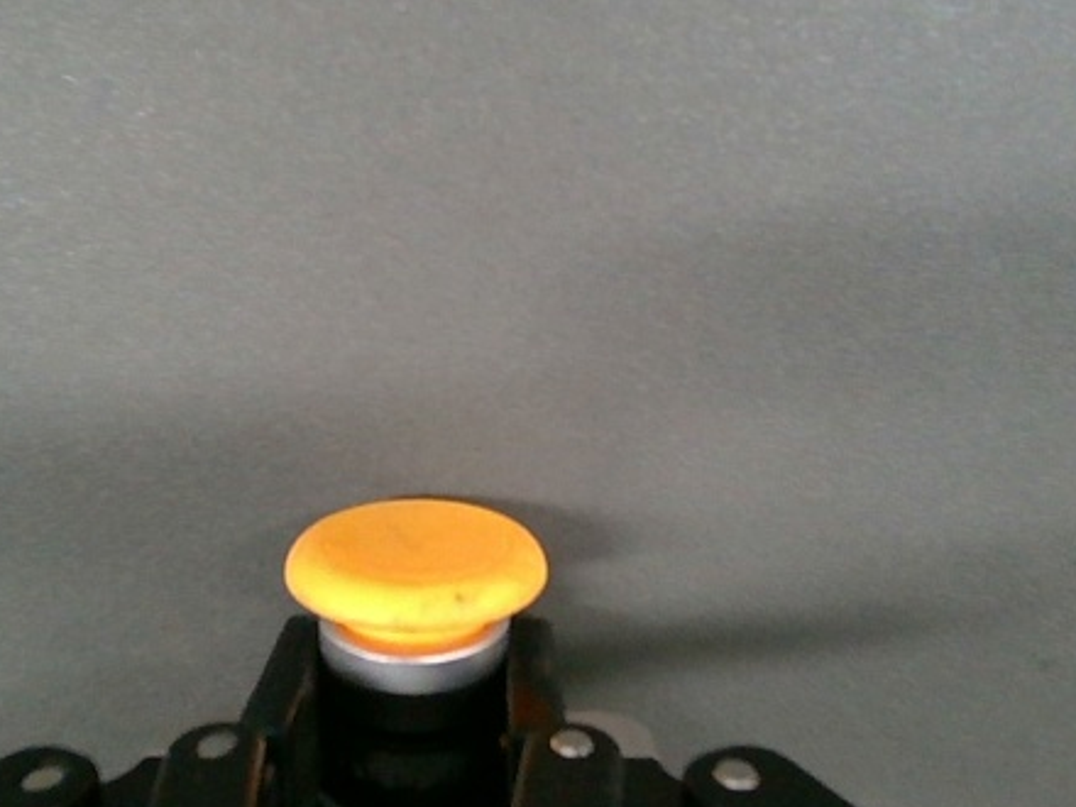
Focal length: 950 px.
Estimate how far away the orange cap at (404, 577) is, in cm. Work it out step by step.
Real span ≈ 4.0 cm
Edge pixels: (287, 588), (548, 564)
Span in pixels = √((548 - 287)² + (588 - 564)²) = 262 px
Distance = focal length · real span / span in pixels = 950 · 4.0 / 262 = 14.5 cm
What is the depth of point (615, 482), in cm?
16.3
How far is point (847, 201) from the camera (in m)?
0.153
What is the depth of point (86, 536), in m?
0.170
